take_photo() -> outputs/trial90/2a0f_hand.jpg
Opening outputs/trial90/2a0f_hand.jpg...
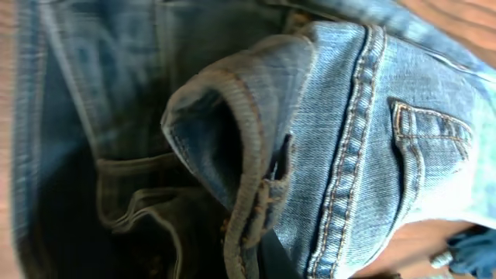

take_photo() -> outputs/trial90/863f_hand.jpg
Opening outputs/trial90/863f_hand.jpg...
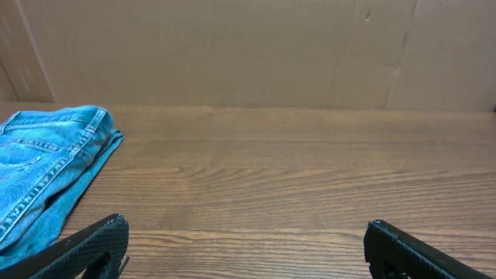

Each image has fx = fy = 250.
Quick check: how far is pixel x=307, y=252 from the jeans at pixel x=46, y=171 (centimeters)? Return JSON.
{"value_cm": 32.1}
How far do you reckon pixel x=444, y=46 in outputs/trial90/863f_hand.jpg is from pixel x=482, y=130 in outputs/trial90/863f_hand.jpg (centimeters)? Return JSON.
{"value_cm": 20.6}
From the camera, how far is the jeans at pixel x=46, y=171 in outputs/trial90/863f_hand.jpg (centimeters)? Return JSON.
{"value_cm": 30.1}
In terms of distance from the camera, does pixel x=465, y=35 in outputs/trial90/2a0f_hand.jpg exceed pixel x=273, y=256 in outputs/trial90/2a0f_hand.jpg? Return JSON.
{"value": true}
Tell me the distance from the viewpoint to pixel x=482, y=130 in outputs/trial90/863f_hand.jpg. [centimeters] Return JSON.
{"value_cm": 55.3}
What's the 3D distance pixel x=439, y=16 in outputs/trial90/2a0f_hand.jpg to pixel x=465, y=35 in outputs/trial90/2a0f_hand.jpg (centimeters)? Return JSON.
{"value_cm": 3.2}
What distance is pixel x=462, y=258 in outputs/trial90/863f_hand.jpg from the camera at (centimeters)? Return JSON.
{"value_cm": 27.6}
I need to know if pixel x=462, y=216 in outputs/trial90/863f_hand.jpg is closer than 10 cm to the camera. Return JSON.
{"value": false}
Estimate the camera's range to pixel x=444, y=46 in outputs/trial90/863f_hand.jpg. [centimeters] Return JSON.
{"value_cm": 57.4}
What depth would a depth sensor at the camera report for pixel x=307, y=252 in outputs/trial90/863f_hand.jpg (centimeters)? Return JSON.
{"value_cm": 27.7}
